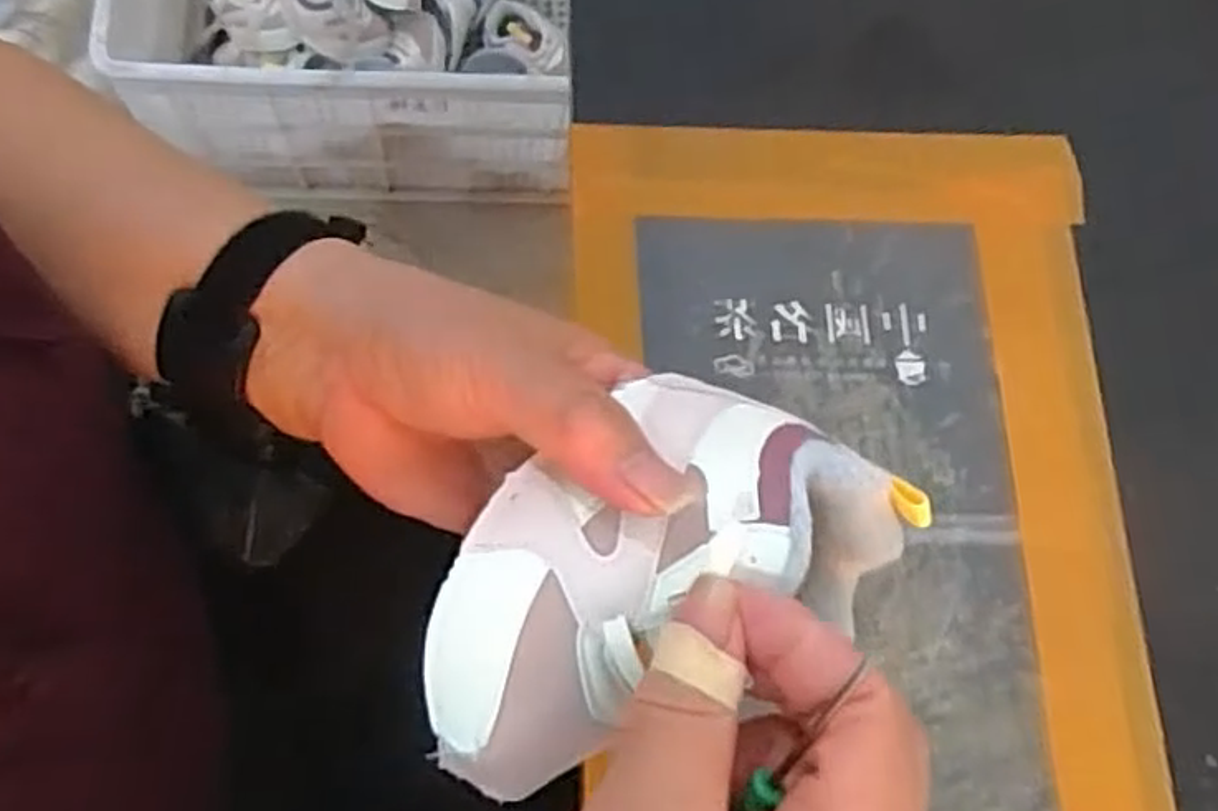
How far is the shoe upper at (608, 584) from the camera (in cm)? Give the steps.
Endpoints: (435, 754), (929, 500)
Real size ≈ 15.1 cm
Apparent size = √((929 − 435)² + (754 − 500)²) = 555 px
Focal length ≈ 1020 px
Distance = focal length × real size ÷ apparent size = 1020 × 15.1 ÷ 555 = 27.8 cm
